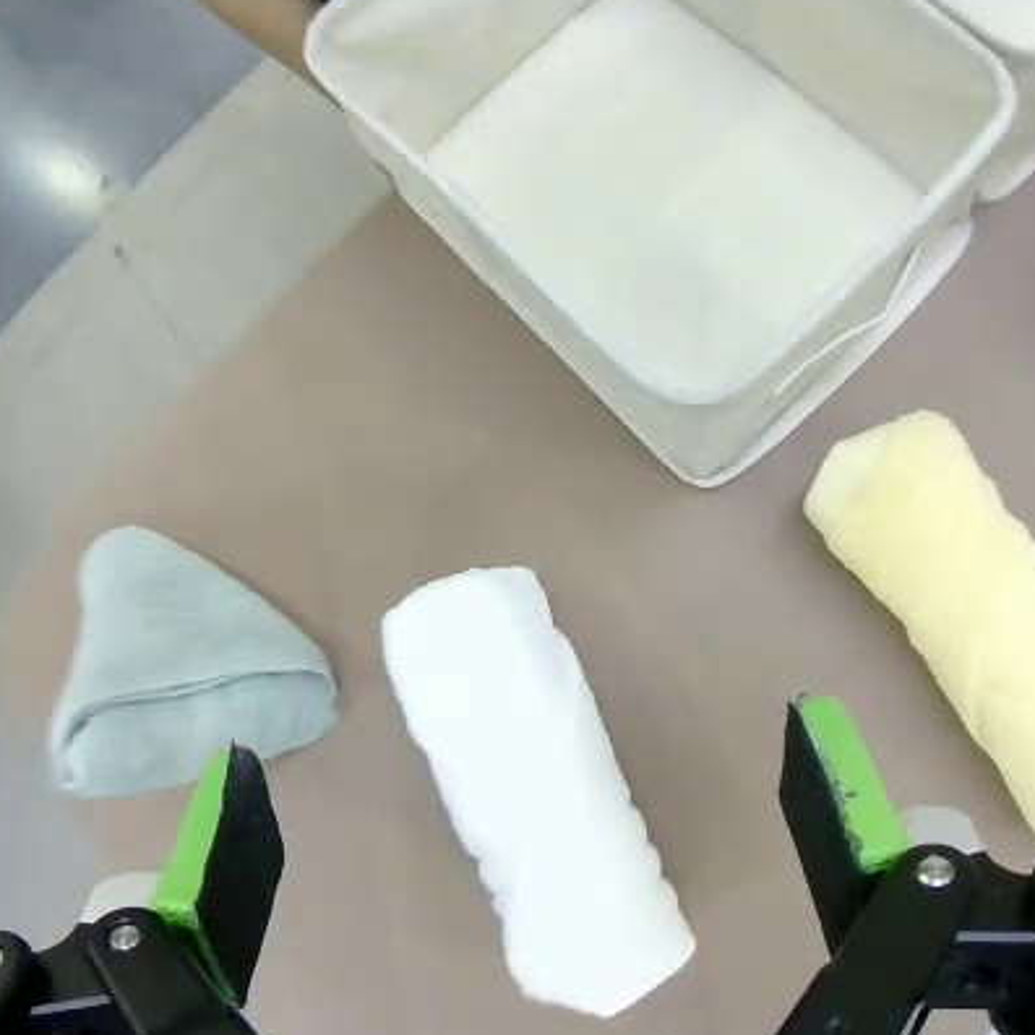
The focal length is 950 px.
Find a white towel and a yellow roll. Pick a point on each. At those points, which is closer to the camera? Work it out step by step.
White towel: pixel (488, 681), depth ≈ 42.1 cm
Yellow roll: pixel (905, 507), depth ≈ 37.1 cm
Comparison: 37.1 < 42.1
Answer: yellow roll
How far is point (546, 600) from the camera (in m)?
0.46
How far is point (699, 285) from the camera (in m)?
0.49
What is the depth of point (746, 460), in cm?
46.0
